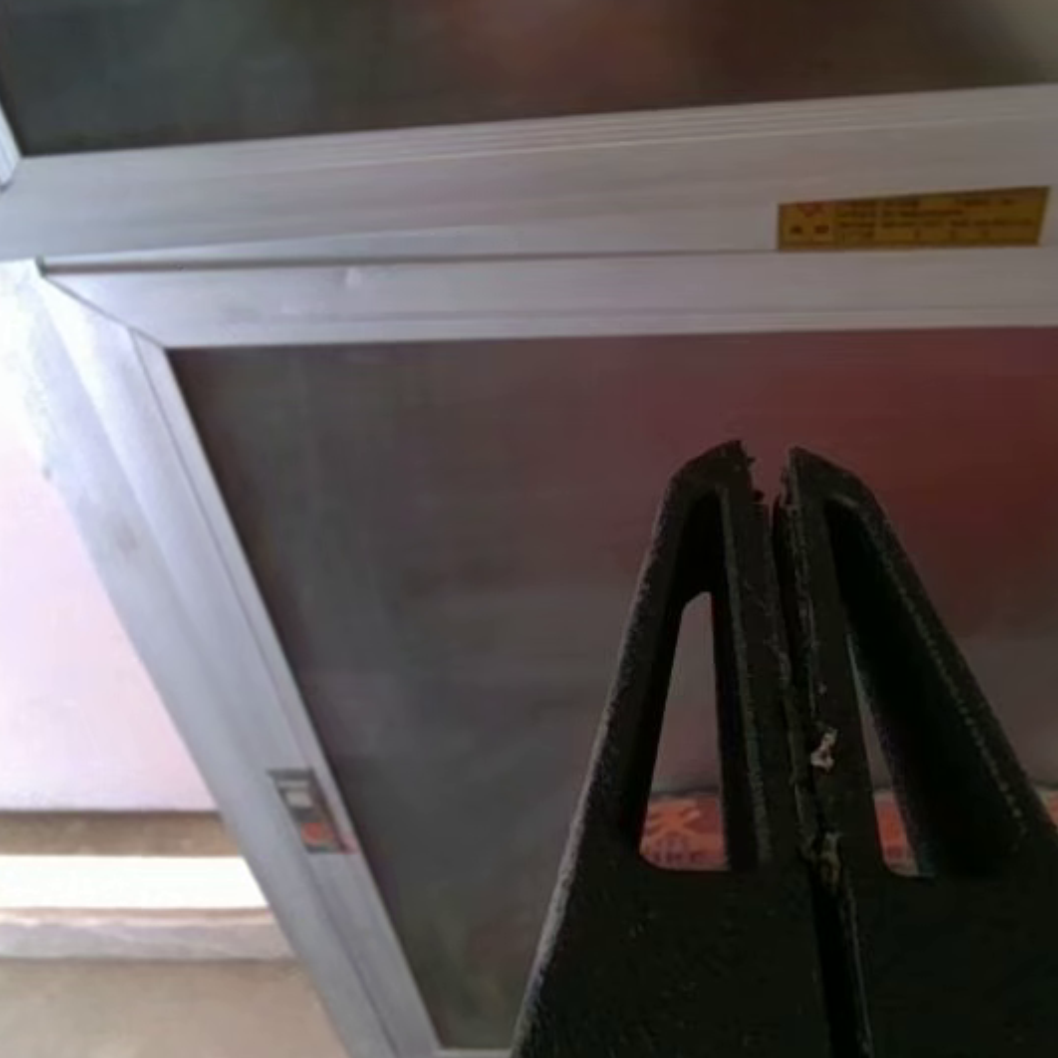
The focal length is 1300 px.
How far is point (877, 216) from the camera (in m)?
0.437
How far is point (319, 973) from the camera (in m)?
0.874
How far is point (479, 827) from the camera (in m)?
0.737
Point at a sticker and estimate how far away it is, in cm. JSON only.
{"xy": [939, 218], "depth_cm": 43.7}
